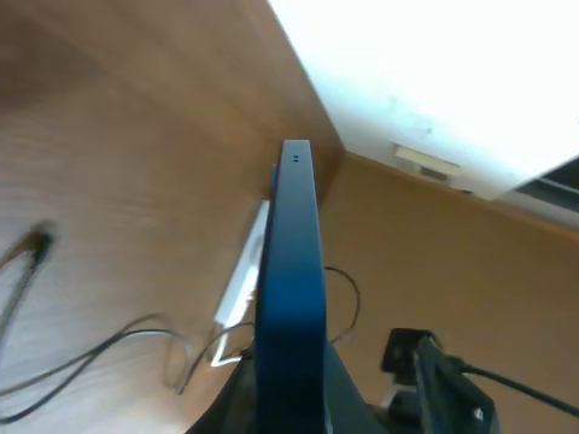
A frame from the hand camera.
- Say which is more distant from the camera: point 247,251 or point 117,70.
- point 247,251
- Which is the more distant of point 204,99 and point 269,25?
- point 269,25
- Between point 48,207 and point 369,300, which is further from where the shot was taken?
- point 369,300
- Estimate the distance between the camera and point 565,82. (Unit: cm)
- 33.6 centimeters
- Between point 369,300 and point 48,207, what's the distance (cm)?
- 79.9 centimeters
- Measure how far point 247,251 and point 117,70 are from each other. (Unit: cm)
- 38.1 centimeters
